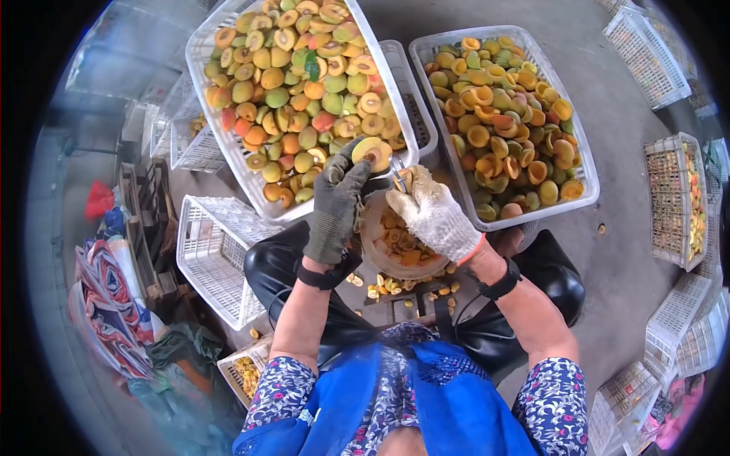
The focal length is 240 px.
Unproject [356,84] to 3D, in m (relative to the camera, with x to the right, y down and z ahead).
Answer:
(-0.049, -0.301, 0.396)

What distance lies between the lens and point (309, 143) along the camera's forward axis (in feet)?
1.531

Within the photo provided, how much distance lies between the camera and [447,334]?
41.0cm

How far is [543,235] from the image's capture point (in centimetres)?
48.4

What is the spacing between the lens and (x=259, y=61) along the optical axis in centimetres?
32.3

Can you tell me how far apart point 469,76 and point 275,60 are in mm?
435

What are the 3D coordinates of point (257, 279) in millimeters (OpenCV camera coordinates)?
(-244, 87, 410)

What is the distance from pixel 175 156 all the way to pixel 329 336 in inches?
47.72

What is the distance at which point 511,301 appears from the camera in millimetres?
263

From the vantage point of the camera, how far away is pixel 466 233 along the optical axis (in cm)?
27.0

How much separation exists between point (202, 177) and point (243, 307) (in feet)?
3.210

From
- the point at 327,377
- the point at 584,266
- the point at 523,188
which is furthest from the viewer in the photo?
the point at 584,266

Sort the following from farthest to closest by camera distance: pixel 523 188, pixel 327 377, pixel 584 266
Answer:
1. pixel 584 266
2. pixel 523 188
3. pixel 327 377

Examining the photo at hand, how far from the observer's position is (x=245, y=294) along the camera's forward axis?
0.647m

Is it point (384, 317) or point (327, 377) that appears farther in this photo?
point (384, 317)

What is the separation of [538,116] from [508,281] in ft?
1.302

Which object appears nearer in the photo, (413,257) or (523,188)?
(523,188)

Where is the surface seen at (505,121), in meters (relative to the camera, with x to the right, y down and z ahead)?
(0.237, -0.219, 0.366)

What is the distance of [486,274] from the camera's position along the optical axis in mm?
267

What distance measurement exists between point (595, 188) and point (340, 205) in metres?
0.565

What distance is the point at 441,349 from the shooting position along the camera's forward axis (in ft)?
1.104

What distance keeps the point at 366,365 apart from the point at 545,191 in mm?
494

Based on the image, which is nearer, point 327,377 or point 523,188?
point 327,377
